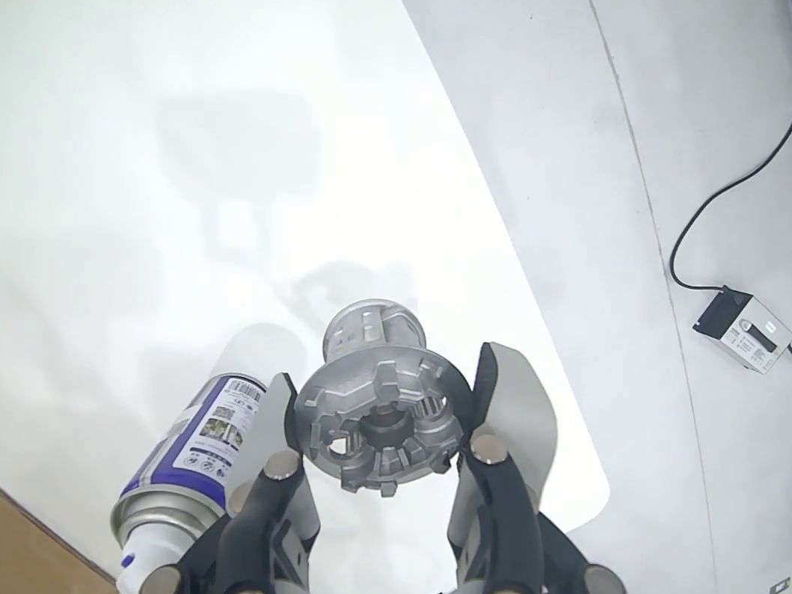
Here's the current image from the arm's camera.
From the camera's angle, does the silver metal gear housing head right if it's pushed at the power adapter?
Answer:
yes
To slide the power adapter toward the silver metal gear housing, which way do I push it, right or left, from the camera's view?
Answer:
left
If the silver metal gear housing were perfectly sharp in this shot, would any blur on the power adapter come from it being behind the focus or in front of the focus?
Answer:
behind the focus
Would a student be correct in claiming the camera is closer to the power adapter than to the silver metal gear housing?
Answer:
no
